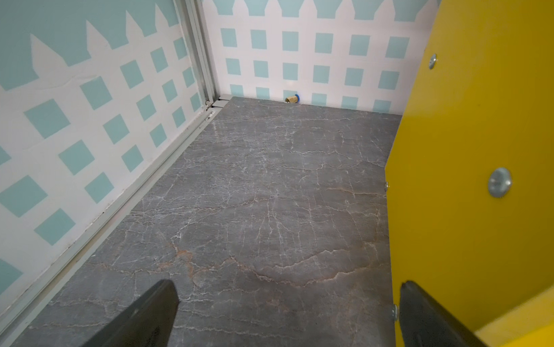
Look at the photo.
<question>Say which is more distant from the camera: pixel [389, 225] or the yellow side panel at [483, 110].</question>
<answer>pixel [389, 225]</answer>
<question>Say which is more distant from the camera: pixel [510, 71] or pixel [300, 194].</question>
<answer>pixel [300, 194]</answer>
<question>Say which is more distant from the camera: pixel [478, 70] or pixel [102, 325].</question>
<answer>pixel [102, 325]</answer>
